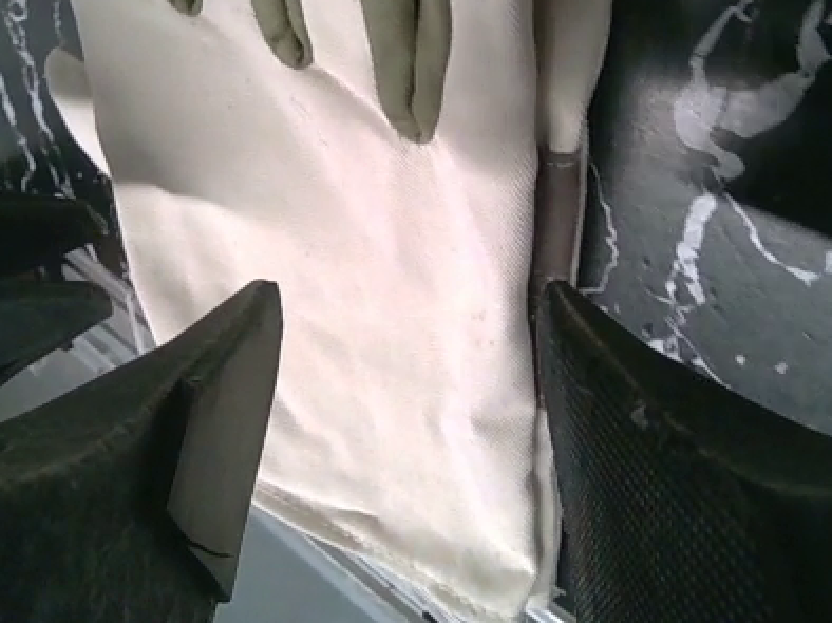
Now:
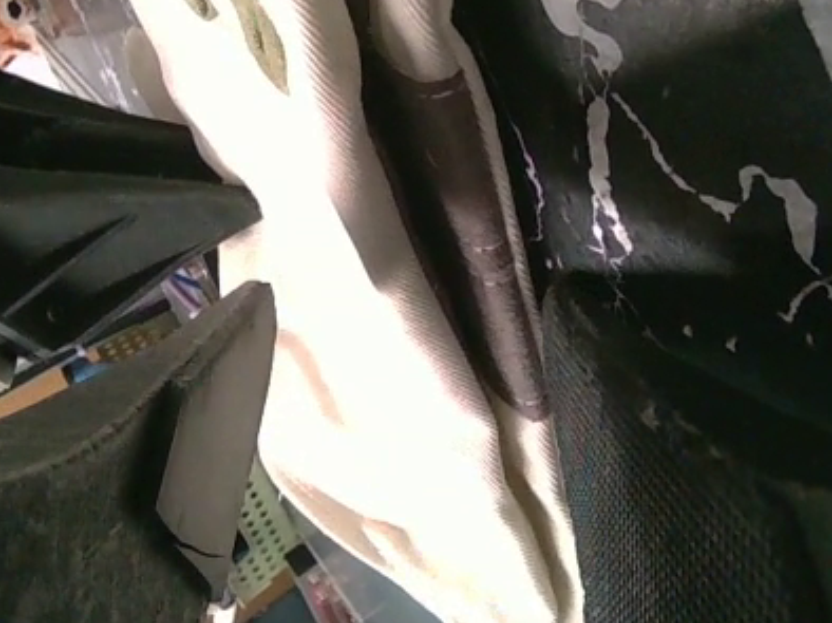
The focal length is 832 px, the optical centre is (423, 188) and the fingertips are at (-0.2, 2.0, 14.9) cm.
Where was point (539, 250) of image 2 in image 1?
[597, 298]
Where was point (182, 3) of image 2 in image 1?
[260, 47]
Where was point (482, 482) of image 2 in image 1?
[492, 464]
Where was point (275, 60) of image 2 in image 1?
[426, 113]
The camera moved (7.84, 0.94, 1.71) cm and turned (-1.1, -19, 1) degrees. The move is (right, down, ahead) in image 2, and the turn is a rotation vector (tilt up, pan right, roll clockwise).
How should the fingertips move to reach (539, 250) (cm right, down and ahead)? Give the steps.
In image 1: (597, 298)
Lens distortion: small
With the camera's turn undone = (597, 298) rotated by (1.1, 19, -1) degrees = (920, 290)
Disparity in x = 920 - 539 = 381 px
Pixels from centre = 920 - 423 = 497 px
Depth = (focal length * move right - pixels from centre * move ahead) / disparity = (832 * 7.84 - 497 * 1.71) / 381 = (6522.88 - 849.87) / 381 = 5673.01 / 381 = 14.9 cm
Right of the camera = (x - centre x) * depth / focal length = (539 - 423) * 14.9 / 832 = 2.1 cm
Down from the camera = (y - centre y) * depth / focal length = (250 - 188) * 14.9 / 832 = 1.1 cm
From the fingertips = (right, down, depth) - fingertips = (2.1, 1.1, 14.9) - (-0.2, 2.0, 14.9) = (2.3, -0.9, 0.0) cm
Would the fingertips close on that exact spot? maybe
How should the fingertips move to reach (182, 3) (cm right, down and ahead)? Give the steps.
In image 1: (260, 47)
Lens distortion: small
With the camera's turn undone = (260, 47) rotated by (1.1, 19, -1) degrees = (536, 32)
Disparity in x = 536 - 182 = 354 px
Pixels from centre = 536 - 423 = 113 px
Depth = (focal length * move right - pixels from centre * move ahead) / disparity = (832 * 7.84 - 113 * 1.71) / 354 = (6522.88 - 193.23) / 354 = 6329.65 / 354 = 17.9 cm
Right of the camera = (x - centre x) * depth / focal length = (182 - 423) * 17.9 / 832 = -5.2 cm
Down from the camera = (y - centre y) * depth / focal length = (3 - 188) * 17.9 / 832 = -4.0 cm
From the fingertips = (right, down, depth) - fingertips = (-5.2, -4.0, 17.9) - (-0.2, 2.0, 14.9) = (-5.0, -6.0, 3.0) cm
Would the fingertips close on that exact spot? no
